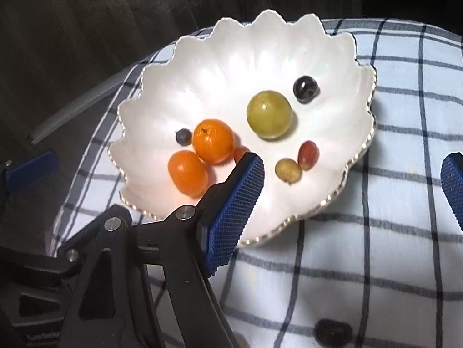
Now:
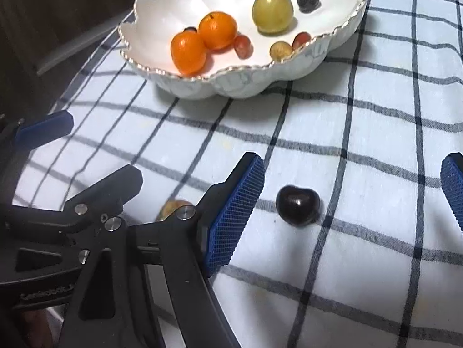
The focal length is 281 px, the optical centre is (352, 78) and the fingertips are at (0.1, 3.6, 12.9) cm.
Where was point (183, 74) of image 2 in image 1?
[185, 196]
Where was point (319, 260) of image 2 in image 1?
out of view
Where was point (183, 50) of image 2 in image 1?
[183, 177]
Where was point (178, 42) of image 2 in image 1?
[175, 167]
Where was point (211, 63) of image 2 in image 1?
[213, 176]
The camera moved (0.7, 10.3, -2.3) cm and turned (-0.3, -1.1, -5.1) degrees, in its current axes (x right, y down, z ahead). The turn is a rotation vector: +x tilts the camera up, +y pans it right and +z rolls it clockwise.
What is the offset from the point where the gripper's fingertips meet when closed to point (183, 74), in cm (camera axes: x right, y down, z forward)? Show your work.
Same point in image 1: (185, 196)
Lens distortion: too large to triangulate
Depth by eye ≈ 25.0 cm
Right of the camera ≈ -17.3 cm
Down from the camera ≈ -0.4 cm
From the fingertips = (right, down, depth) - fingertips = (-17.3, -0.4, 25.0) - (0.1, 3.6, 12.9) = (-17.4, -4.0, 12.1) cm
Between the fingers? no
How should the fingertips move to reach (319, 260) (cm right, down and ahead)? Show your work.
Same point in image 1: out of view, so can't triangulate
Depth by eye ≈ 14.7 cm
Right of the camera ≈ -2.1 cm
Down from the camera ≈ 11.3 cm
From the fingertips = (right, down, depth) - fingertips = (-2.1, 11.3, 14.7) - (0.1, 3.6, 12.9) = (-2.2, 7.7, 1.8) cm
Between the fingers? no
